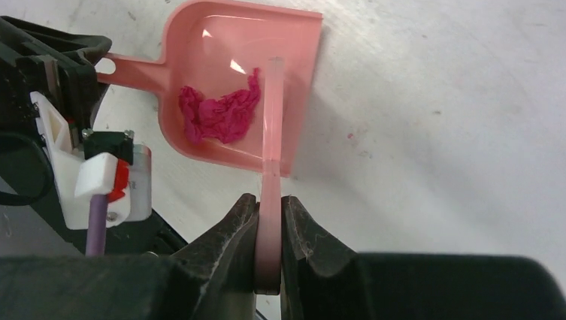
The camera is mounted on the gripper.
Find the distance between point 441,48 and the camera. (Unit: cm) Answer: 26.8 cm
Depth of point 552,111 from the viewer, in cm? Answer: 25.8 cm
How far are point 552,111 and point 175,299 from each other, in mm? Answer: 320 mm
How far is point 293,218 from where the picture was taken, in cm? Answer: 11.1 cm
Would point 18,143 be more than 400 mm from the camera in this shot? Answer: no
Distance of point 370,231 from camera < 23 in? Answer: yes
